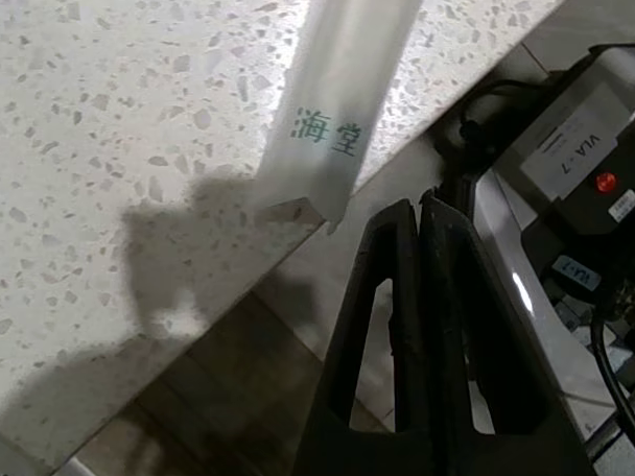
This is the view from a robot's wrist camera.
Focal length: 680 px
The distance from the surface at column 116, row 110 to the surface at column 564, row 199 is 27 inches.
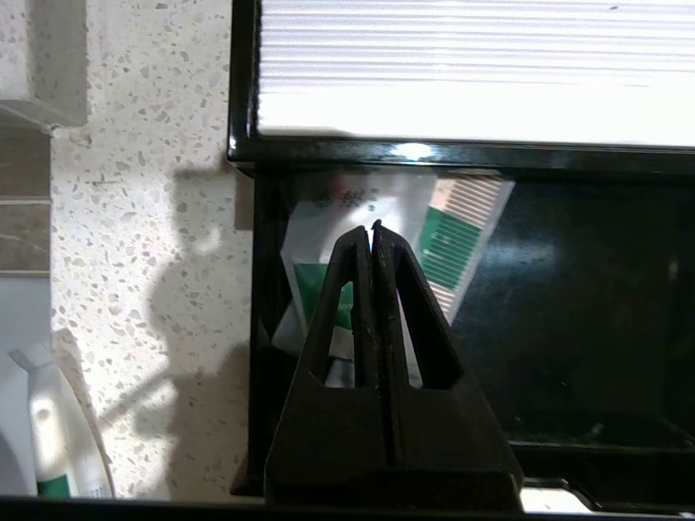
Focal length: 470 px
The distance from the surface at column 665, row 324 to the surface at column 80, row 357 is 10 inches.
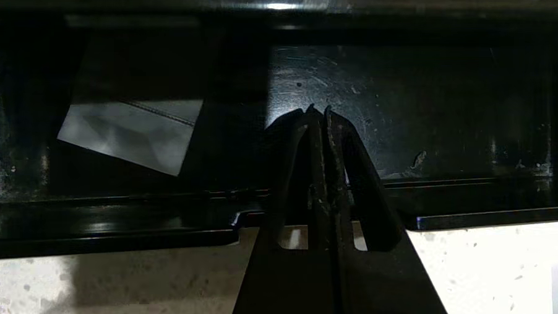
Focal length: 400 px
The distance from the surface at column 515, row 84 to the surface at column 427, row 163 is 2 inches.
